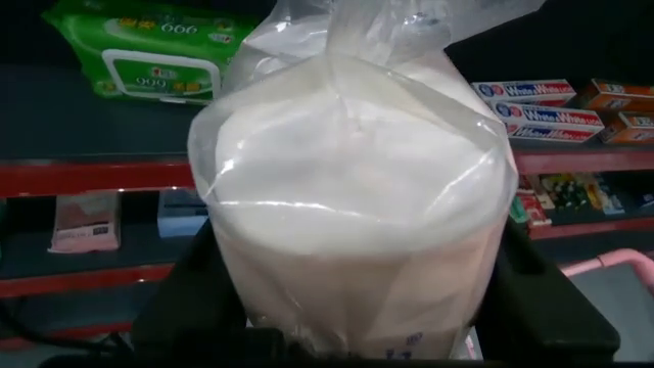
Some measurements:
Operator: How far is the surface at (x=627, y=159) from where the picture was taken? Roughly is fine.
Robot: Roughly 61 cm
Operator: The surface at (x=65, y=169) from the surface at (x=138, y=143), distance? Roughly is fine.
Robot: Roughly 8 cm
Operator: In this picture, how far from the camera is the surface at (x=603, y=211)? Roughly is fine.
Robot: Roughly 103 cm
